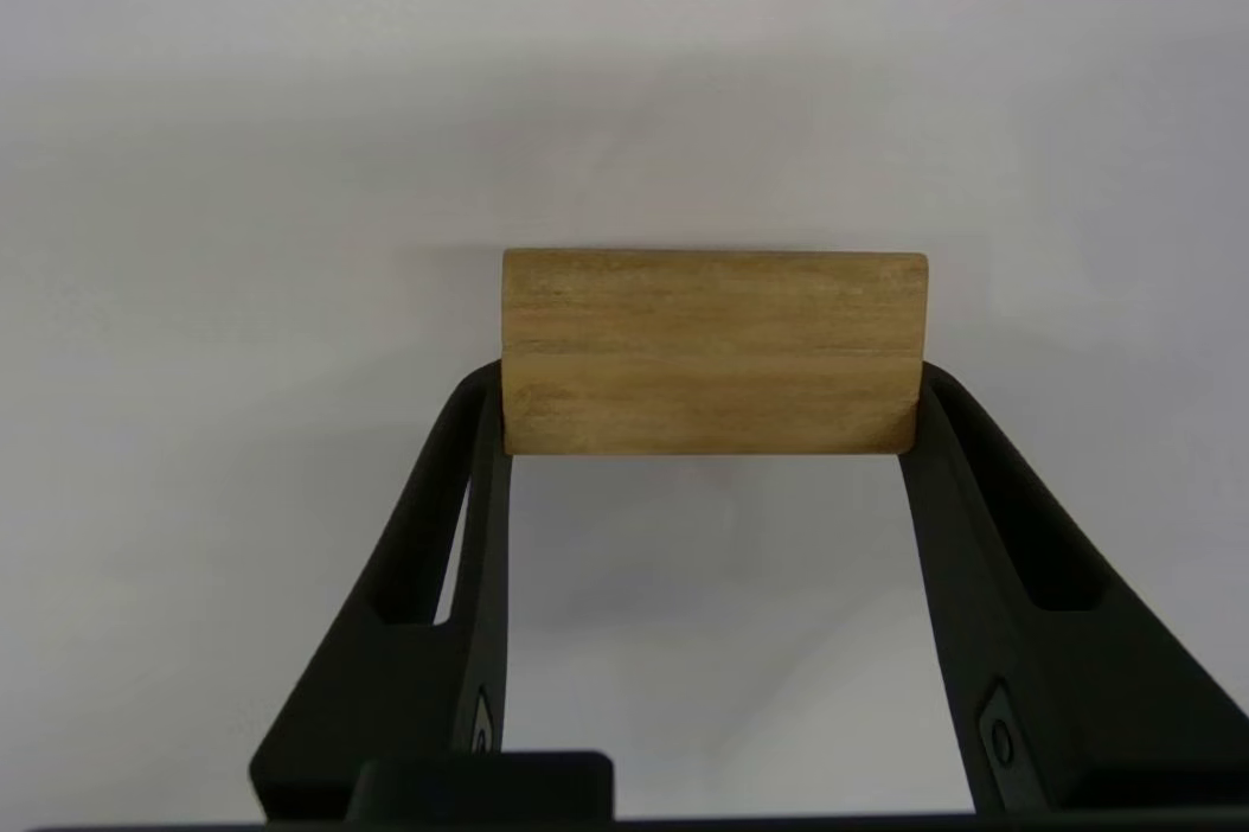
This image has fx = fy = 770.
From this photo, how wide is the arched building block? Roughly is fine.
3 centimeters
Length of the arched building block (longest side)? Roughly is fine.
6 centimeters
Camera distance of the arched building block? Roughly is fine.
11 centimeters
